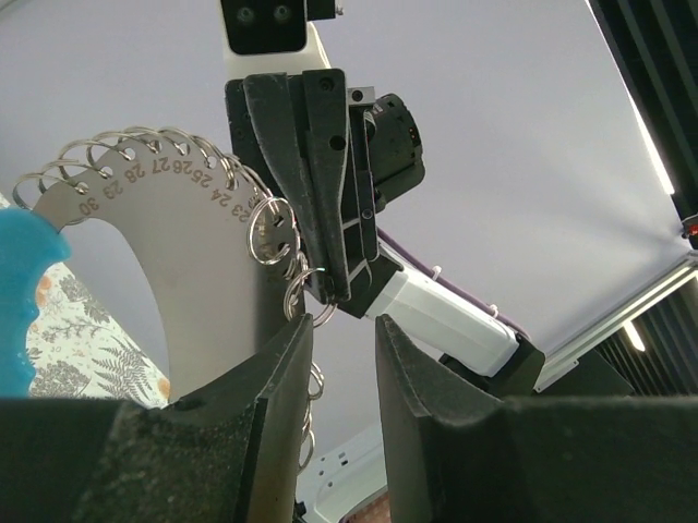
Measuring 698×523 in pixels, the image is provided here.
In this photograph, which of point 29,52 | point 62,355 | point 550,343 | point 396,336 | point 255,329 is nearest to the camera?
point 396,336

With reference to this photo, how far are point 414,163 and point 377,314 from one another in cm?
12.9

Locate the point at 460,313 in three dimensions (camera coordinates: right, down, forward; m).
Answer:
(0.104, 0.044, 0.402)

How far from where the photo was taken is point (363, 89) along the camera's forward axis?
0.751 ft

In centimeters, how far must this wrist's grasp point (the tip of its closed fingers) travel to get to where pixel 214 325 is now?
4.5

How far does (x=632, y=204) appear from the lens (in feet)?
2.60

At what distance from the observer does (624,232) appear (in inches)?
31.59

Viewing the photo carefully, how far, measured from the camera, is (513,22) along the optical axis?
69.5cm

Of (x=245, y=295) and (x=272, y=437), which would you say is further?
(x=245, y=295)

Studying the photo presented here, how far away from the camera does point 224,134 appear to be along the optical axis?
702 millimetres

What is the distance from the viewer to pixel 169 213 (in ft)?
0.48

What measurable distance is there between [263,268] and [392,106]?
202 mm

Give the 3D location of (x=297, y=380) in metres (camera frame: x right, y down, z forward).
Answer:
(-0.014, 0.028, 0.106)

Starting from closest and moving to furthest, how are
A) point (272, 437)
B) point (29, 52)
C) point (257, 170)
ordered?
point (272, 437) → point (257, 170) → point (29, 52)

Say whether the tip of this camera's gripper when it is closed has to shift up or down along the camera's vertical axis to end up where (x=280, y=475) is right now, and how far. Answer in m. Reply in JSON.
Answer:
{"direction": "down", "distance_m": 0.023}

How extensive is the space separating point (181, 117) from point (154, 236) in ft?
2.05

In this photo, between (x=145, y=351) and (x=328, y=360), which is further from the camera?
(x=328, y=360)

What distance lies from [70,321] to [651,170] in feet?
3.26

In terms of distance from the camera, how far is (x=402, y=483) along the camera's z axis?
0.07 m

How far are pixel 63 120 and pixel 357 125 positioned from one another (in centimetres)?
64.3

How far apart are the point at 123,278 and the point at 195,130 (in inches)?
11.00

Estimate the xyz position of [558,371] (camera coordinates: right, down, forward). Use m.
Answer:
(0.417, 0.209, 0.846)

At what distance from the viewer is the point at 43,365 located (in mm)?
477

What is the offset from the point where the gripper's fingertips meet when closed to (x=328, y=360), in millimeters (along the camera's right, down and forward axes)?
(-39, 156, 649)

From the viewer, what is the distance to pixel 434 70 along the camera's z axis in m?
0.70

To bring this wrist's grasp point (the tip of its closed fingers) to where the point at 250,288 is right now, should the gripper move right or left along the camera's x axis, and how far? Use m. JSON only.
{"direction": "left", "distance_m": 0.032}

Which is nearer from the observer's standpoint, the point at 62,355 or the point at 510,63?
the point at 62,355
